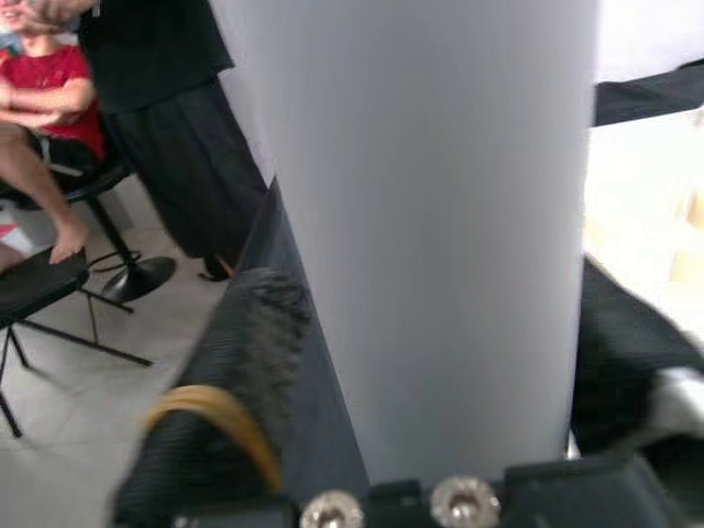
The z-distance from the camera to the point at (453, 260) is 0.061 meters.
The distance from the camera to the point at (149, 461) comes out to 0.067 meters.
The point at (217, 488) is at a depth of 0.068 meters.
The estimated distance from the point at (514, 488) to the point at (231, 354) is 0.044 meters.
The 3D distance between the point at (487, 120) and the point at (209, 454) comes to 0.062 meters.
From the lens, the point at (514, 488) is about 0.052 meters away.
